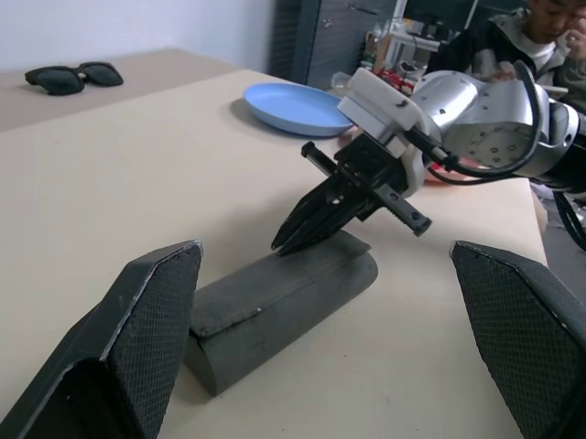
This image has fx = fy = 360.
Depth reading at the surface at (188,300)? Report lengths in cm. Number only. 9.1
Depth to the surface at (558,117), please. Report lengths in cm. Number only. 26.9
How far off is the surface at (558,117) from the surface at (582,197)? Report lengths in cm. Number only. 8.7
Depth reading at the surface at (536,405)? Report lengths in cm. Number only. 6.6
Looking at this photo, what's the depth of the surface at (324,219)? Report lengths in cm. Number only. 26.1
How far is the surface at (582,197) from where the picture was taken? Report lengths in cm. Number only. 30.9
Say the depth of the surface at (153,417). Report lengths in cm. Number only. 6.9
